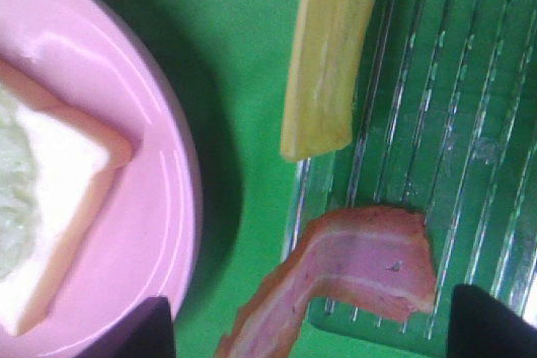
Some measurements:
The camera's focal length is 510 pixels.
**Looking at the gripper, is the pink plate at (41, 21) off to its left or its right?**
left

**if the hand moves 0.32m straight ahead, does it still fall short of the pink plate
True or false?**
false

